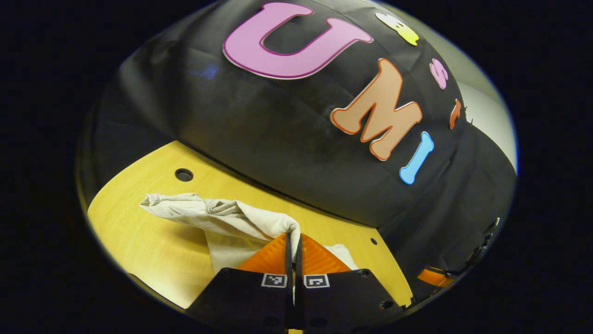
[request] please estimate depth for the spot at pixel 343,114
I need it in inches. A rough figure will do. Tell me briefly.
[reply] The depth is 14 inches.
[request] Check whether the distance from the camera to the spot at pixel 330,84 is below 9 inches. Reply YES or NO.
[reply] NO
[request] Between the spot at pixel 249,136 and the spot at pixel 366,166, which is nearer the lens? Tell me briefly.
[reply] Closer: the spot at pixel 249,136
